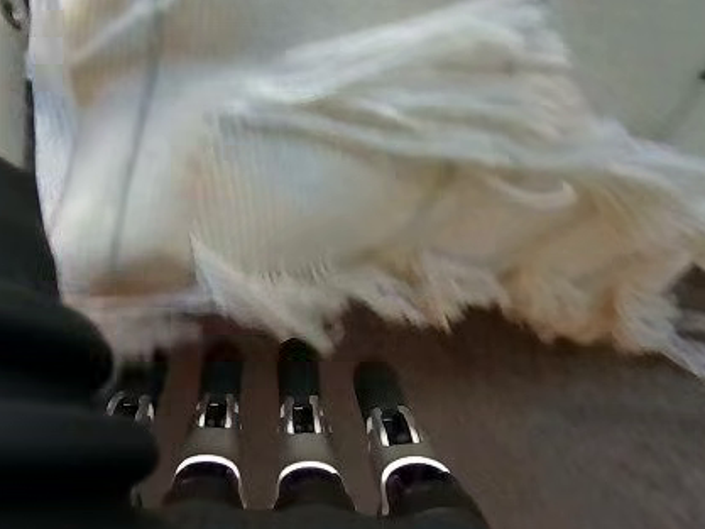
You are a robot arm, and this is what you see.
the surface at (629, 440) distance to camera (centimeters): 35
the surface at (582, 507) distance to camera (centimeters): 36
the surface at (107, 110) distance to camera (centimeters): 10
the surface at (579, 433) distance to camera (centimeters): 35
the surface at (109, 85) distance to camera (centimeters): 10
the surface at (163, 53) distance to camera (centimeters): 10
